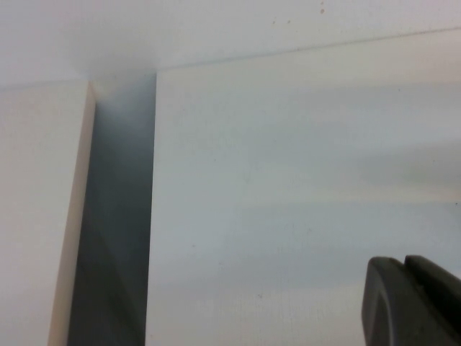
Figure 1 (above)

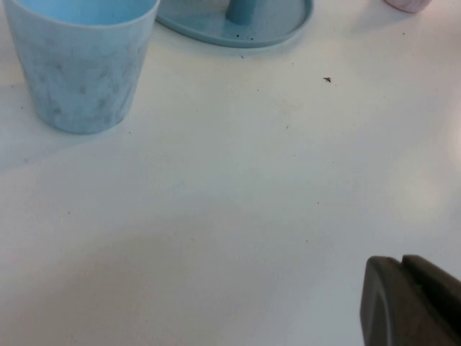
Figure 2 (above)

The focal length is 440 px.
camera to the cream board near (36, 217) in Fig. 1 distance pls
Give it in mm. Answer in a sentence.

As far as I can tell, the cream board near (36, 217) in Fig. 1 is 377 mm from the camera.

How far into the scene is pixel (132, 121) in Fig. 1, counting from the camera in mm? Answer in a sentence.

The z-distance from the camera to pixel (132, 121) in Fig. 1 is 539 mm.

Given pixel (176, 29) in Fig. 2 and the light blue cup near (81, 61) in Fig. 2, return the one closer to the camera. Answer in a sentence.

Depth-wise, of pixel (176, 29) in Fig. 2 and the light blue cup near (81, 61) in Fig. 2, the nearer is the light blue cup near (81, 61) in Fig. 2.

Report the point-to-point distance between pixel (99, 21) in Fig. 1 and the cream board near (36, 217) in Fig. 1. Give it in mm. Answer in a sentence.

The segment joining pixel (99, 21) in Fig. 1 and the cream board near (36, 217) in Fig. 1 has a length of 212 mm.

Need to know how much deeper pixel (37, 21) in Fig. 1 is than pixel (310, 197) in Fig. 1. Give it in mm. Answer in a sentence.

The depth offset of pixel (37, 21) in Fig. 1 relative to pixel (310, 197) in Fig. 1 is 98 mm.

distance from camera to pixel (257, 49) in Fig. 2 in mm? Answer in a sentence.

From the lens, pixel (257, 49) in Fig. 2 is about 375 mm away.

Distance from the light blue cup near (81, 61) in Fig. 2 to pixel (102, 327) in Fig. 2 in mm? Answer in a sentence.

distance from pixel (102, 327) in Fig. 2 to the light blue cup near (81, 61) in Fig. 2 is roughly 137 mm

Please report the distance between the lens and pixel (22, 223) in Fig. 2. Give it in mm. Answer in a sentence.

The distance from the camera to pixel (22, 223) in Fig. 2 comes out to 234 mm.

